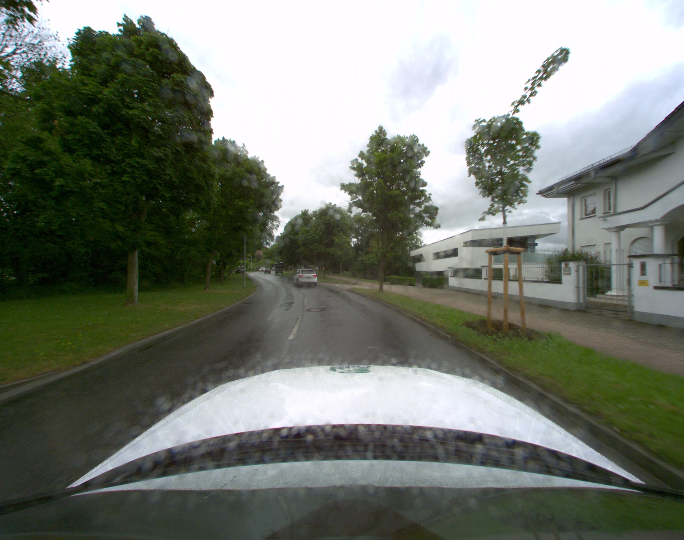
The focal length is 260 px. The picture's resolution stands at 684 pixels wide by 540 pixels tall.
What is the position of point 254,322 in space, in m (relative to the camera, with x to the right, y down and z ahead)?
(-2.81, 1.62, 7.82)

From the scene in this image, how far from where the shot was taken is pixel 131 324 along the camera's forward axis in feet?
22.6

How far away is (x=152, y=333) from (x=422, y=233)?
1373 cm

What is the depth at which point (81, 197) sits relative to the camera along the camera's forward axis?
9181 mm

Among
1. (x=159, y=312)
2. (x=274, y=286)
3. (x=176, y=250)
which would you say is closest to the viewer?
(x=159, y=312)

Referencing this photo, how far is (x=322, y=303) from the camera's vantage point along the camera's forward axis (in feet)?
39.1

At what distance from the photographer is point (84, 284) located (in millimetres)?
14052

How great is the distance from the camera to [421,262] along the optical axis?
4989 centimetres

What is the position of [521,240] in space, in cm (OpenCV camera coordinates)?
(2126, -340, 3117)

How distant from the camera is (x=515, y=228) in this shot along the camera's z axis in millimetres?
28259

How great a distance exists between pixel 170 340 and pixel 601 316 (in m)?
11.8

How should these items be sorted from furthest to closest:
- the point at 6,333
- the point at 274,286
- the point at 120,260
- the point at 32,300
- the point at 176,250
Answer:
the point at 274,286
the point at 176,250
the point at 120,260
the point at 32,300
the point at 6,333

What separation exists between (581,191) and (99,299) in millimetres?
25729

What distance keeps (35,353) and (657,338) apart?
1182cm

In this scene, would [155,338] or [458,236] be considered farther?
[458,236]

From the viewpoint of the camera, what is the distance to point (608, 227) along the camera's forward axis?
10.6 m

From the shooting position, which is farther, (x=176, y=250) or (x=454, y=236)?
(x=454, y=236)

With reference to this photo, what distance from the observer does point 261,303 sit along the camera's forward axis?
12.4 m

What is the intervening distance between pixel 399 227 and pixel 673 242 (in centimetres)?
1135

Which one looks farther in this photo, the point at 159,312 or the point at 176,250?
the point at 176,250

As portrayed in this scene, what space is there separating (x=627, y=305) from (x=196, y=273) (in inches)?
1251

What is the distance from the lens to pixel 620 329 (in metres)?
5.91

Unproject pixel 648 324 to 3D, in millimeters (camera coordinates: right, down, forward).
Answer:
(7444, 1369, 6310)
